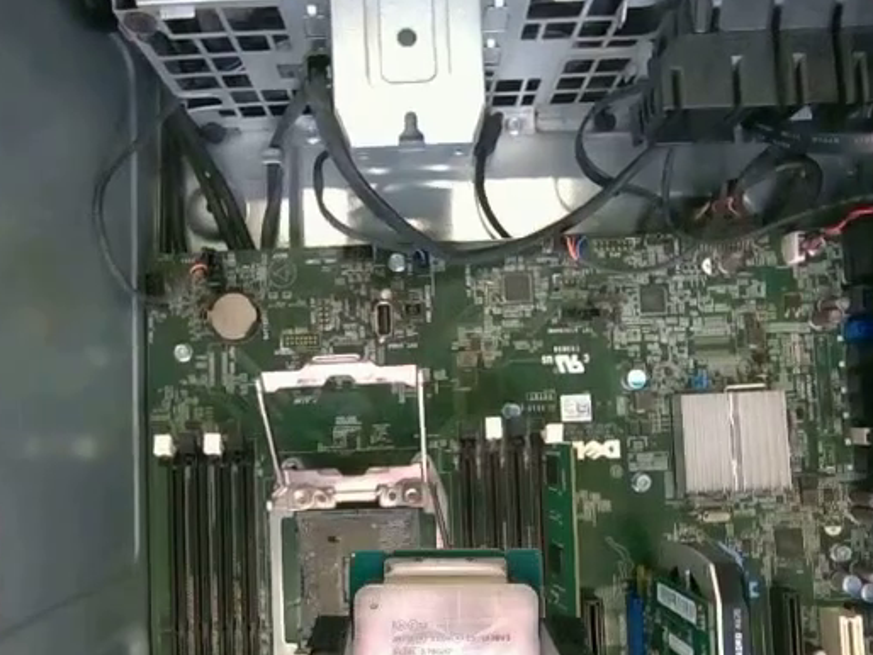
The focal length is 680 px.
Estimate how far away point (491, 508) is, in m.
0.281
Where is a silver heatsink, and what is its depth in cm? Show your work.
Location: (732, 445)
Edge pixels: (676, 444), (788, 439)
Size in pixels = √((788 - 676)² + (444 - 439)²) = 112 px
Physical size ≈ 4.6 cm
Depth = focal length · physical size / size in pixels = 680 · 4.6 / 112 = 27.9 cm
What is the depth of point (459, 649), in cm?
15.2
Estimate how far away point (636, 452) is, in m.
0.286
